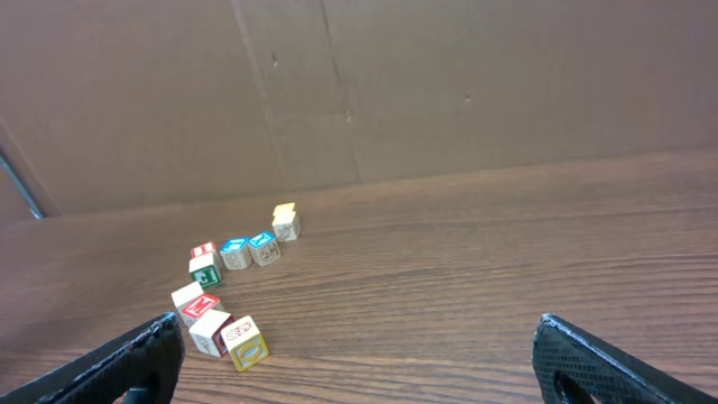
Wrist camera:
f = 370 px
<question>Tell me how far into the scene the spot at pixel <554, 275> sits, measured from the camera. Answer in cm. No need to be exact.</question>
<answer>35 cm</answer>
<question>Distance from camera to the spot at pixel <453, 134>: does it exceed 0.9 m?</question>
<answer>no</answer>
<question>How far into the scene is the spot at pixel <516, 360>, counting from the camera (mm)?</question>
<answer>281 mm</answer>
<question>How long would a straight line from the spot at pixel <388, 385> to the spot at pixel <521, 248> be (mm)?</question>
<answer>216 mm</answer>
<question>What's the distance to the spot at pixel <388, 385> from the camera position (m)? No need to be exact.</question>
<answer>0.29 m</answer>
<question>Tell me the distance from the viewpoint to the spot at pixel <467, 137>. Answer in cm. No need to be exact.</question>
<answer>58 cm</answer>
